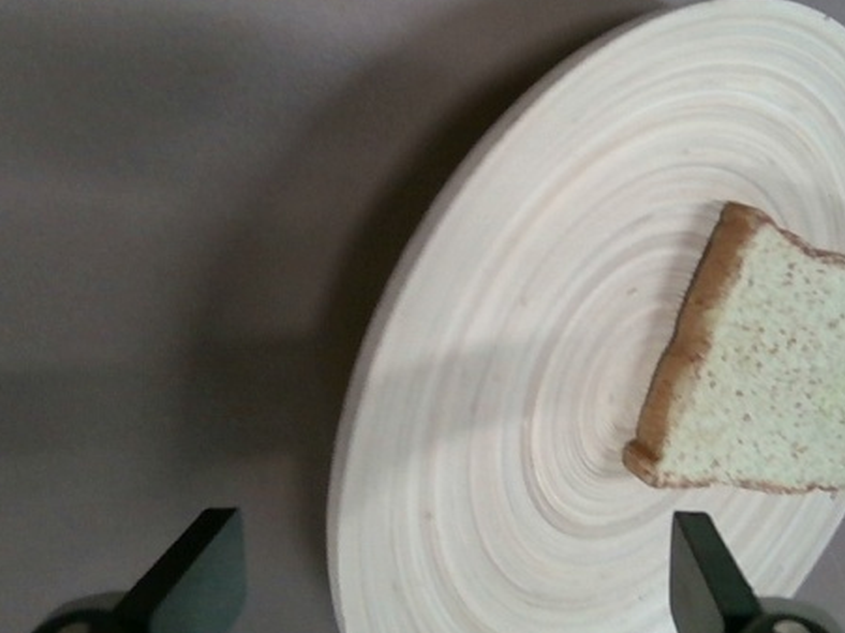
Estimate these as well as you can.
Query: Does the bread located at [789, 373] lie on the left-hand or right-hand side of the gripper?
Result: right
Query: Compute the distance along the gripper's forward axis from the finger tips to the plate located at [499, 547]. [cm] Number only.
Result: 9.5
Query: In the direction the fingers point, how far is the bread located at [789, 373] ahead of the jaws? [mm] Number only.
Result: 147
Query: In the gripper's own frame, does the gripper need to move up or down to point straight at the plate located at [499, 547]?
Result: down
